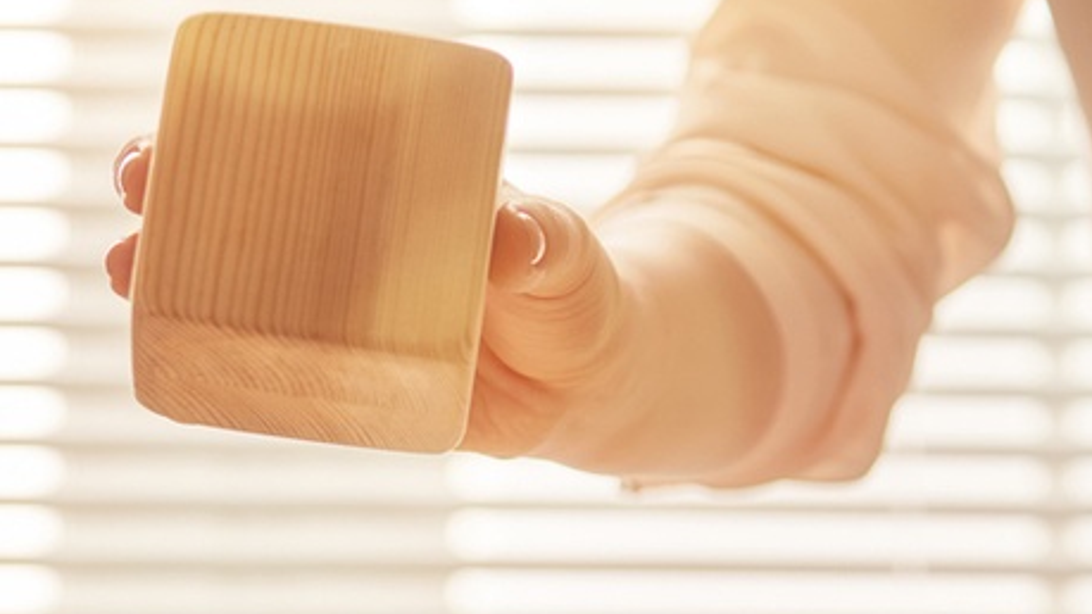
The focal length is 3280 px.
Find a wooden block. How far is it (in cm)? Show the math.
Position in the image: (317, 229)
Opposite edges: (289, 434), (346, 29)
Size in pixels = √((346 − 289)² + (434 − 29)²) = 409 px
True size ≈ 8.4 cm
Depth = focal length × true size ÷ size in pixels = 3280 × 8.4 ÷ 409 = 67.4 cm
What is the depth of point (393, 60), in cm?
67.5
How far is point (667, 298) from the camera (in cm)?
84.5
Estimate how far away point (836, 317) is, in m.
0.905
